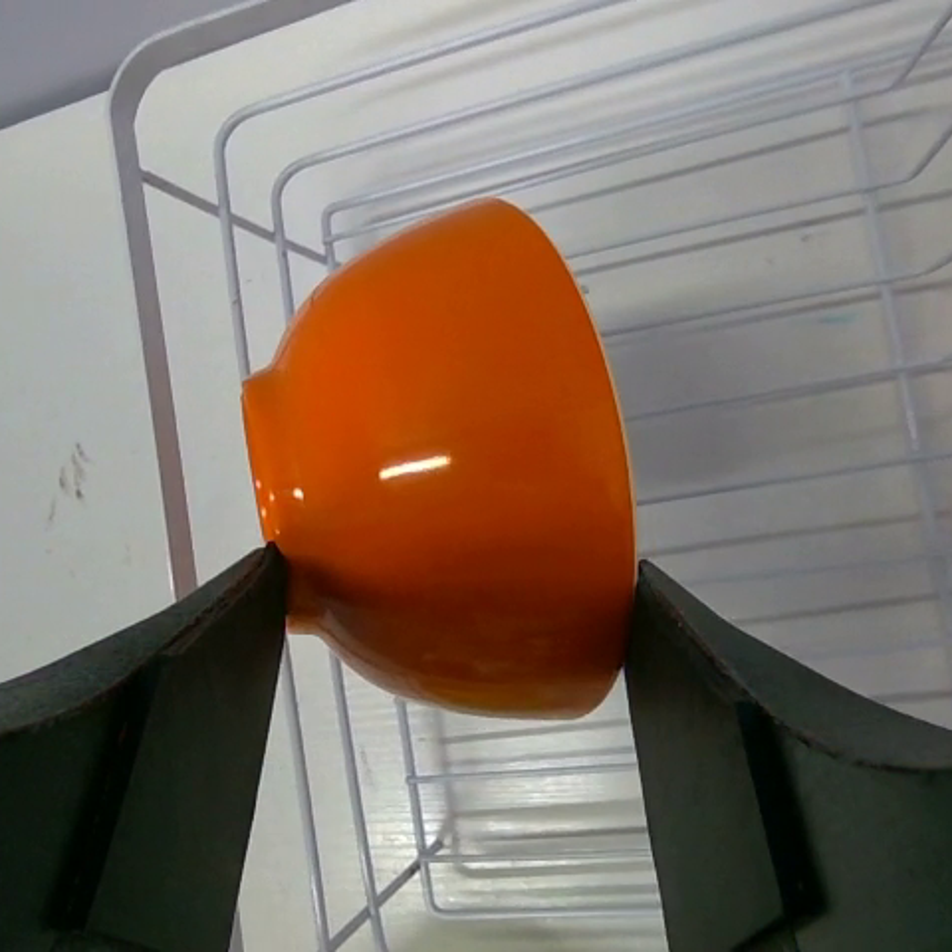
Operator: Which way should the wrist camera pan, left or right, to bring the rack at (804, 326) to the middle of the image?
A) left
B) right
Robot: B) right
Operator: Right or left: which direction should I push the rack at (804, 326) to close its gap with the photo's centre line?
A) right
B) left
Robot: B) left
